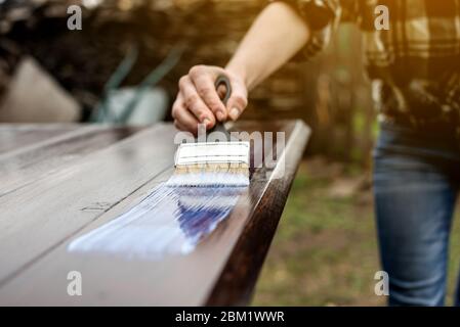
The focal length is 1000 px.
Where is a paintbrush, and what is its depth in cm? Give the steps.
Pixel: (212, 157)
Edge pixels: (197, 186), (231, 86)
Apparent span = √((231 - 197)² + (186 - 86)²) = 106 px
Real span ≈ 14.3 cm
Depth = focal length · real span / apparent span = 1000 · 14.3 / 106 = 134.9 cm
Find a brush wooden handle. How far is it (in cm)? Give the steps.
Pixel: (225, 98)
Edge pixels: (221, 132), (223, 75)
Apparent span = √((223 - 221)² + (132 - 75)²) = 57 px
Real span ≈ 8.7 cm
Depth = focal length · real span / apparent span = 1000 · 8.7 / 57 = 152.6 cm
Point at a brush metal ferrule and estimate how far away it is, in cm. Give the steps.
Pixel: (212, 153)
Edge pixels: (175, 154), (248, 151)
Apparent span = √((248 - 175)² + (154 - 151)²) = 73 px
Real span ≈ 10.0 cm
Depth = focal length · real span / apparent span = 1000 · 10.0 / 73 = 137.0 cm
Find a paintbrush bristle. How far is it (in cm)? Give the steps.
Pixel: (210, 175)
Edge pixels: (171, 176), (248, 173)
Apparent span = √((248 - 171)² + (176 - 173)²) = 77 px
Real span ≈ 10.3 cm
Depth = focal length · real span / apparent span = 1000 · 10.3 / 77 = 133.8 cm
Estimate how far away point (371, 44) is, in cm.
182.4
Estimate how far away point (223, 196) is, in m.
1.276
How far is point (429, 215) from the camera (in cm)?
189.2
